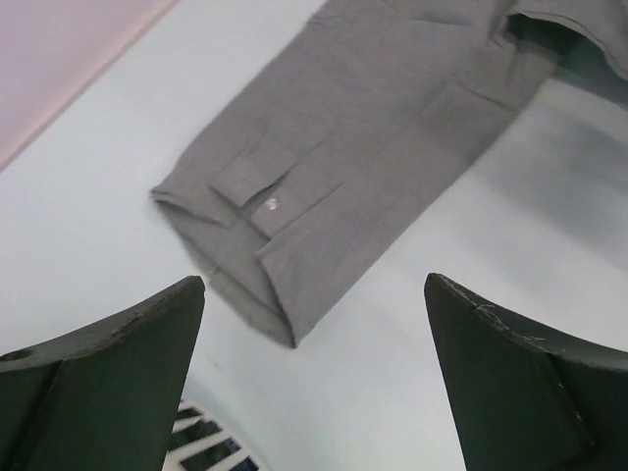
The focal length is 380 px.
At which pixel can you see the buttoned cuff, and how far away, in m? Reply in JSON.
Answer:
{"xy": [257, 221], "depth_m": 0.389}

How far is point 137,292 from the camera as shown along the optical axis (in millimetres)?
404

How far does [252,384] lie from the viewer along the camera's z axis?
0.355 meters

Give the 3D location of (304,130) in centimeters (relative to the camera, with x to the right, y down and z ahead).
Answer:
(-1.2, -11.3, 41.8)

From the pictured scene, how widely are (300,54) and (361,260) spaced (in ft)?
0.866

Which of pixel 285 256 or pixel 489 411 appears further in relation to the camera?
pixel 285 256

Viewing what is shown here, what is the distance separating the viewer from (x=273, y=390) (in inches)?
13.79

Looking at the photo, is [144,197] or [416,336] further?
[144,197]

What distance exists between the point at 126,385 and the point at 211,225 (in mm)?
324

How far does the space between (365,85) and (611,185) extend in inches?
10.27

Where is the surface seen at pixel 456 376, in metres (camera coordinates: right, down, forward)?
(0.043, 0.044, 0.116)

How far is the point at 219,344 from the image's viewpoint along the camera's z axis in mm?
371

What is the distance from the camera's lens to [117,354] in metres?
0.085

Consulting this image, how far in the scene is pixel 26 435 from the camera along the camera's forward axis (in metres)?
0.062

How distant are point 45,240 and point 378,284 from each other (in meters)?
0.393

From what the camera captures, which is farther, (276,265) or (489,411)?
(276,265)

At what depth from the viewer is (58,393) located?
0.217 feet

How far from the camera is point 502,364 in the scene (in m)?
0.087
